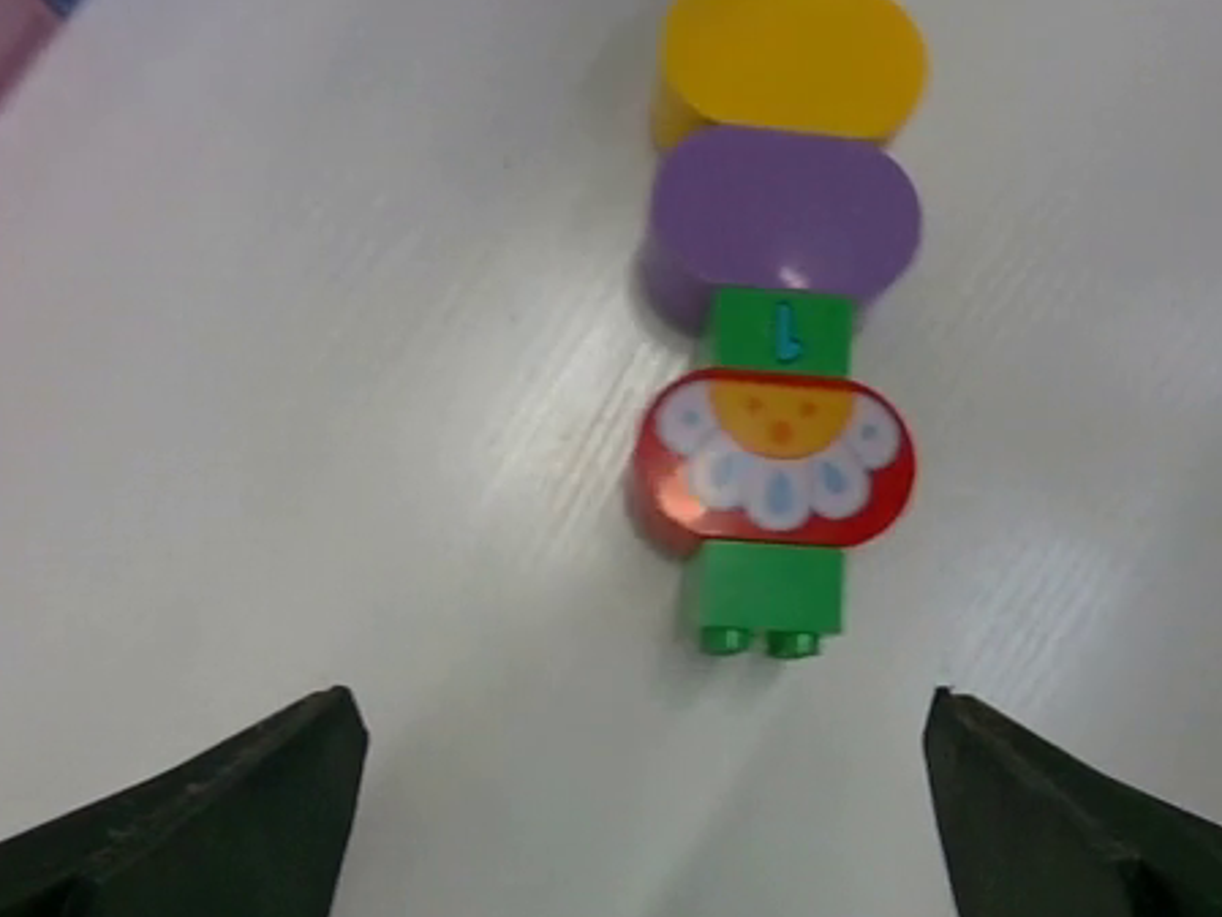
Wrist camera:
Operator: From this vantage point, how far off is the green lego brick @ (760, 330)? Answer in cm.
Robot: 23.9 cm.
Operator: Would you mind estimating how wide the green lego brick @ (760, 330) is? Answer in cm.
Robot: 1.8 cm.
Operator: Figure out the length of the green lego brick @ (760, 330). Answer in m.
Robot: 0.032 m.
